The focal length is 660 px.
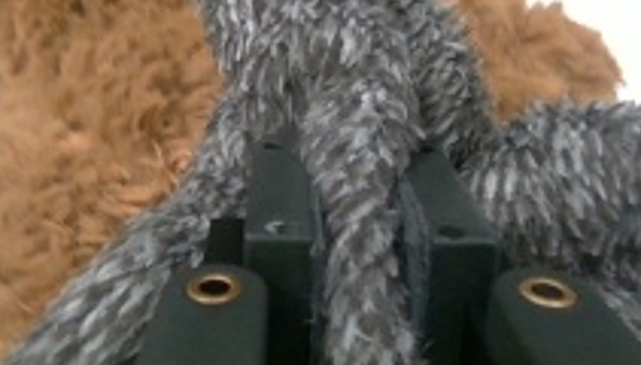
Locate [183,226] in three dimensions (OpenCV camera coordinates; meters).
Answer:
(-0.021, 0.007, 0.102)

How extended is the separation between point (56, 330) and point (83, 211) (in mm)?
83

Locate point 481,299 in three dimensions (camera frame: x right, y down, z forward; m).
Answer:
(0.019, 0.013, 0.079)

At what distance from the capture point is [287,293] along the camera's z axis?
78mm

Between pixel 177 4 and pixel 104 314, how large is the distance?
0.375ft

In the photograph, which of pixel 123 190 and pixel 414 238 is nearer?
pixel 414 238

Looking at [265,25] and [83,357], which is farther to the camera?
[265,25]

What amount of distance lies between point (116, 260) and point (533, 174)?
6.7 centimetres

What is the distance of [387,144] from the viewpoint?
9.6 centimetres

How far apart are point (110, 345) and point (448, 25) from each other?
0.306 ft

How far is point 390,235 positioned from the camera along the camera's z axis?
0.087 m

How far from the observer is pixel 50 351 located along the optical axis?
0.277 feet

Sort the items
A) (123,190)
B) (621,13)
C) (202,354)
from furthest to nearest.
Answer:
(621,13) → (123,190) → (202,354)

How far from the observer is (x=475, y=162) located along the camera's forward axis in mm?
119

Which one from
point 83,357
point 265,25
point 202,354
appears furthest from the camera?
point 265,25

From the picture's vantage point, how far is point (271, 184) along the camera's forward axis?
0.292 ft

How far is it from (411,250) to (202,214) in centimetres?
3.7

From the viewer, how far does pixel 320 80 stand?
0.117 meters

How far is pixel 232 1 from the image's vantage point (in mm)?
141

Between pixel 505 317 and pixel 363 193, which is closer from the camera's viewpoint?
pixel 505 317

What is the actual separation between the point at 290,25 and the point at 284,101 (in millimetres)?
19

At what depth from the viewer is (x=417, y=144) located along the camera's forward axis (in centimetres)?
10.6

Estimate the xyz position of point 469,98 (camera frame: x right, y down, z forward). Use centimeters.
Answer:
(2.8, -1.6, 12.8)
